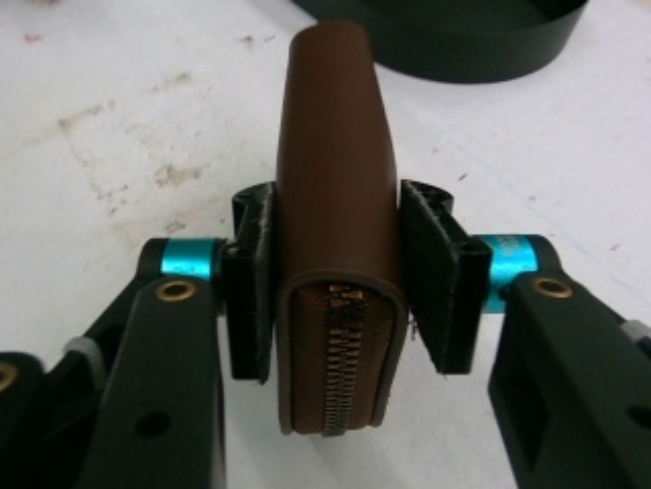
The distance from the camera to pixel column 206, row 80 comes out to 24.7 centimetres.
The camera is separated from the brown zip-around wallet at column 338, row 204 by 9.8 centimetres.
Pixel column 574, row 267 sits 18.3 centimetres from the camera.
